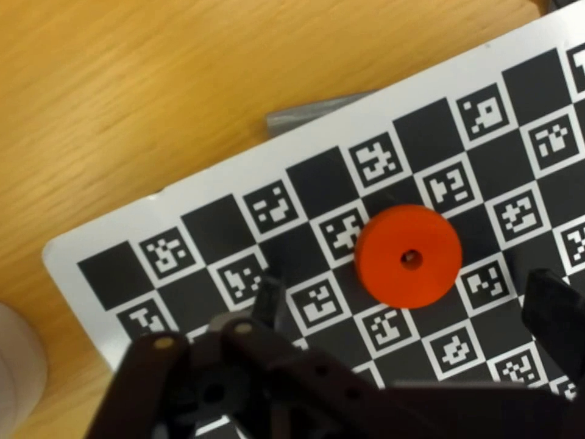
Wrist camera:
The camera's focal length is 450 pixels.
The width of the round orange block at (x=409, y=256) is thirty-seven millimetres.
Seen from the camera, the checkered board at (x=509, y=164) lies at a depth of one hundred fifty-eight millimetres.
